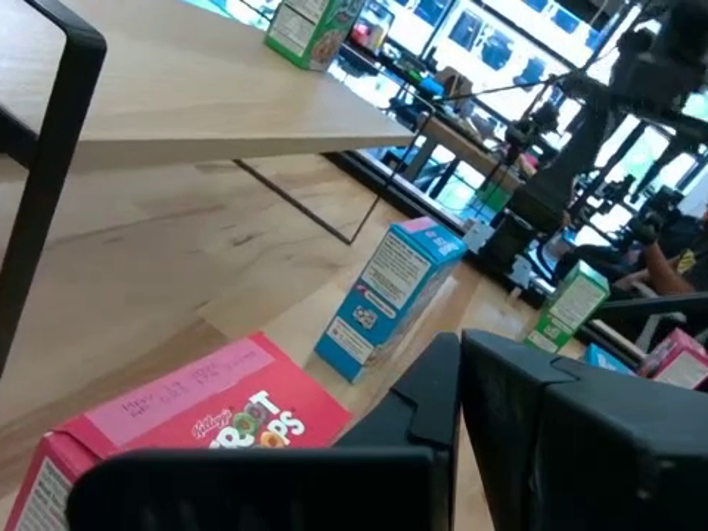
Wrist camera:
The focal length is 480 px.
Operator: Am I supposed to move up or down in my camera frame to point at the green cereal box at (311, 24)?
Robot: In the wrist camera frame, the gripper points at the green cereal box at (311, 24) by going up.
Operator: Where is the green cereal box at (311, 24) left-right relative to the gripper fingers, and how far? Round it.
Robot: Seen from the wrist camera, the green cereal box at (311, 24) is offset from the fingertips by 0.10 m left.
